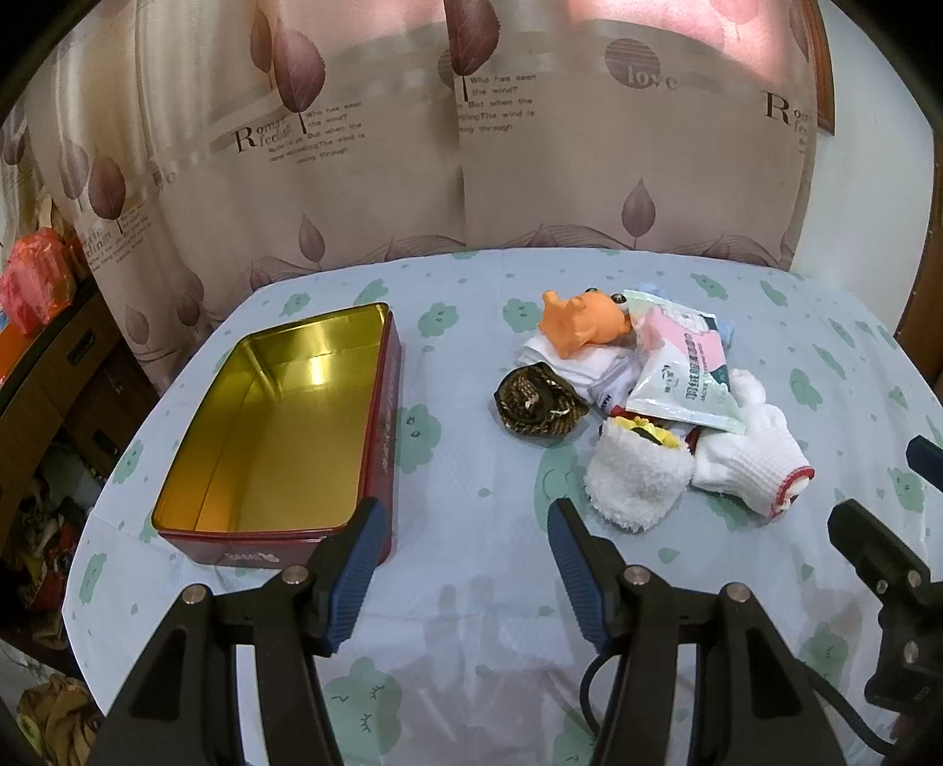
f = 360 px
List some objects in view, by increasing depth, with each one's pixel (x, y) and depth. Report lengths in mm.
- white glove: [764, 466]; 164 mm
- white fuzzy sock: [632, 480]; 186 mm
- white plastic packet: [683, 377]; 210 mm
- brown patterned cloth: [531, 400]; 256 mm
- orange toy: [593, 317]; 266 mm

